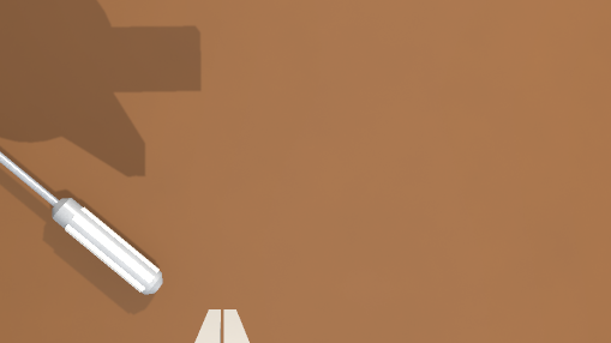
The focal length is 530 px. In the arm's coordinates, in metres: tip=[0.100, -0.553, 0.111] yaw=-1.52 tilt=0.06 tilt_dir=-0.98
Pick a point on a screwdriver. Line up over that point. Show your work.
Screwdriver: at (85, 228)
Where the gripper would land: (212, 252)
Offset right in the image ≈ -0.055 m
Offset up in the image ≈ 0.014 m
Image right, in the arm's axes = (cos(yaw), sin(yaw)) = (cos(-1.52), sin(-1.52)) = (0.051, -0.999)
Image up, in the arm's axes = (-sin(yaw), cos(yaw)) = (0.999, 0.051)
Move = offset right · image right + offset up · image up = -0.055 · (0.051, -0.999) + 0.014 · (0.999, 0.051) = (0.011, 0.056) m
Goal = tip + move = (0.100, -0.553) + (0.011, 0.056) = (0.111, -0.497) m
Distance to move = √(0.011² + 0.056²) = 0.057 m
Lined up before moving (within 0.02 m)? 0.057 ≥ 0.02, so no
